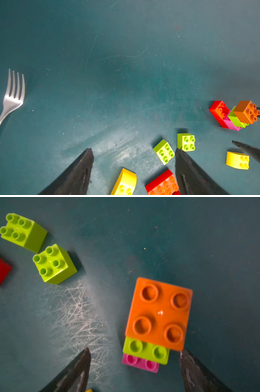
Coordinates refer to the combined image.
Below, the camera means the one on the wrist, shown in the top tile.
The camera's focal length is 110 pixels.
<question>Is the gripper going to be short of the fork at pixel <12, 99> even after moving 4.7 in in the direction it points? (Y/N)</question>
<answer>N</answer>
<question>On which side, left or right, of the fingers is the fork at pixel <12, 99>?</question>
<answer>From what I can see, left.</answer>
